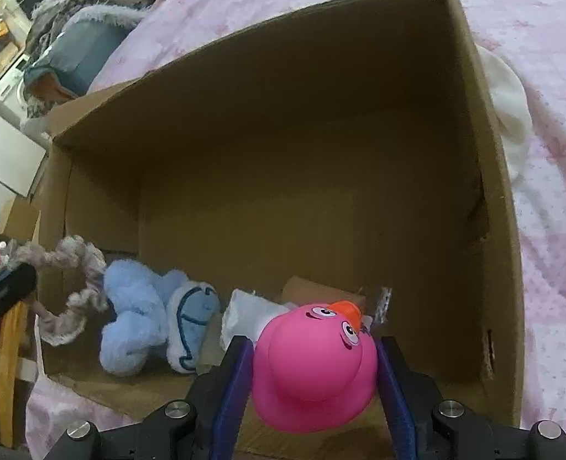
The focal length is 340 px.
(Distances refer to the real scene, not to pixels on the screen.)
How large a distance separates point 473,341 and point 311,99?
0.565 feet

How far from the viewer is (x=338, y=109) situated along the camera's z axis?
0.210m

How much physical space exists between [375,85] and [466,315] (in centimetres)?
14.2

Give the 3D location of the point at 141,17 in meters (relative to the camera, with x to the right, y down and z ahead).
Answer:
(-0.305, -0.448, 0.564)

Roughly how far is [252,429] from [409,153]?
0.579ft

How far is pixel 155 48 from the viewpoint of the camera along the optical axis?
1.654 feet

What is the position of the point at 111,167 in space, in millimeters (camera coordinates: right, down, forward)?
(-153, -58, 272)

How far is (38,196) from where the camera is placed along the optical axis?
6.629 feet

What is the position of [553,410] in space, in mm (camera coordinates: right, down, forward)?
(143, 94, 118)

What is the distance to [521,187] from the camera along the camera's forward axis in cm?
19.7

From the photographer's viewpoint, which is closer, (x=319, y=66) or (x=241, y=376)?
(x=241, y=376)

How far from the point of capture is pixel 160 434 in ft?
0.220

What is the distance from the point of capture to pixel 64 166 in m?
0.227

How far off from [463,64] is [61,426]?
17.30 inches

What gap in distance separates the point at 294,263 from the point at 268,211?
42mm

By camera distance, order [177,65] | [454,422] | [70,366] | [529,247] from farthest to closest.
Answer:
[70,366] → [529,247] → [177,65] → [454,422]

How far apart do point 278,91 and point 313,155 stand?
0.178 ft

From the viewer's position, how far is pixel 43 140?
224.6cm

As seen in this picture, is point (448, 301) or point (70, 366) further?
point (70, 366)

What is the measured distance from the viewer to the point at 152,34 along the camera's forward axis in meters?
0.518

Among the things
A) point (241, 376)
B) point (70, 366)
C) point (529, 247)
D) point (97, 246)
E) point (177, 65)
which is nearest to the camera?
point (241, 376)

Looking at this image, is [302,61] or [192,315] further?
[192,315]

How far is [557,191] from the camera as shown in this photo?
0.183m
